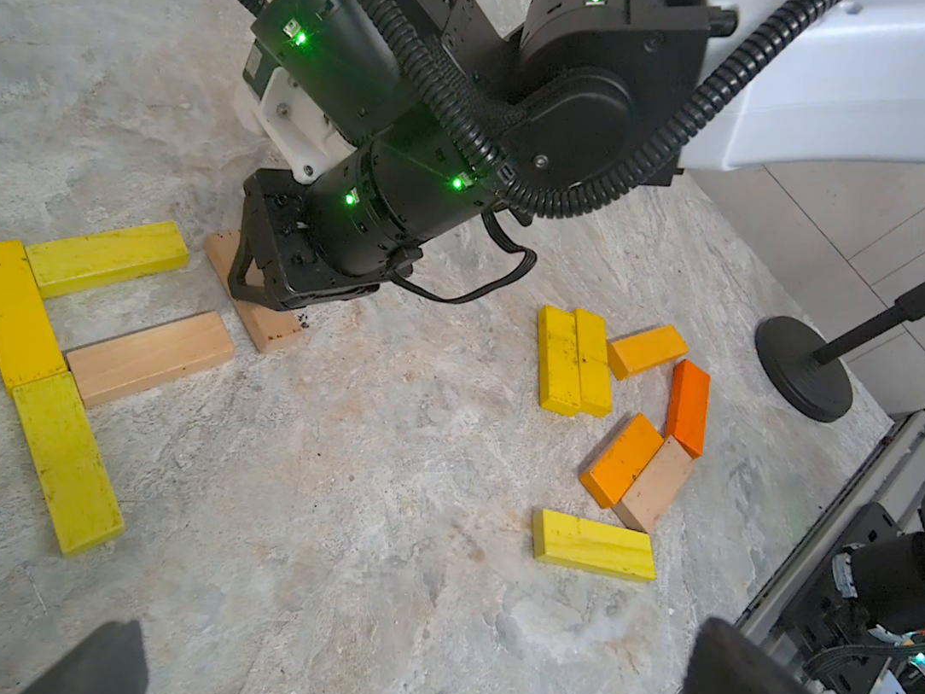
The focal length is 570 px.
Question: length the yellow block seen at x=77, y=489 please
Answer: 8.7 cm.

